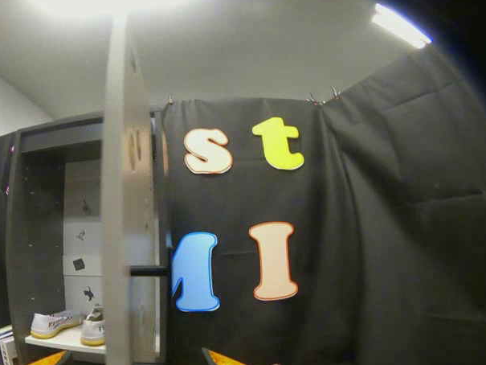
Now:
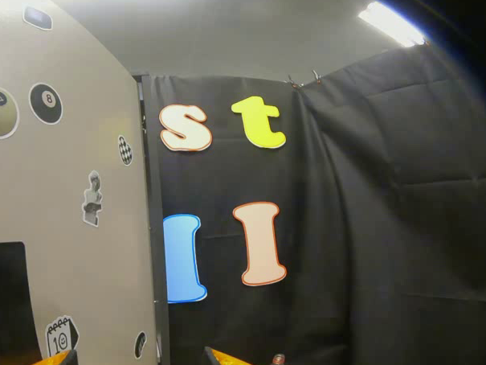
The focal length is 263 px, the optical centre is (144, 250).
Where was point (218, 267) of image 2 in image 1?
[231, 281]
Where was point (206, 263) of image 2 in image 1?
[220, 277]
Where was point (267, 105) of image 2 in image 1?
[287, 126]
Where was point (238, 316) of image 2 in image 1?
[249, 329]
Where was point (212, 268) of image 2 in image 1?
[225, 282]
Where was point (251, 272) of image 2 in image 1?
[263, 288]
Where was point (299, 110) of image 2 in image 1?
[319, 129]
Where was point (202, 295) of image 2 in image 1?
[214, 306]
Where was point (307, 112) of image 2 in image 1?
[327, 131]
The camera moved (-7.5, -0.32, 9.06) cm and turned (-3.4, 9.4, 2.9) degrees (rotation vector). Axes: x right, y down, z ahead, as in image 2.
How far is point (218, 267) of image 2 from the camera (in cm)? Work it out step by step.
Match in image 1: (231, 281)
Lens distortion: too large to triangulate
Depth: about 81.3 cm
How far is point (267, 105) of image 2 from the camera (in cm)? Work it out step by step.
Match in image 1: (287, 126)
Lens distortion: too large to triangulate
Depth: about 80.9 cm
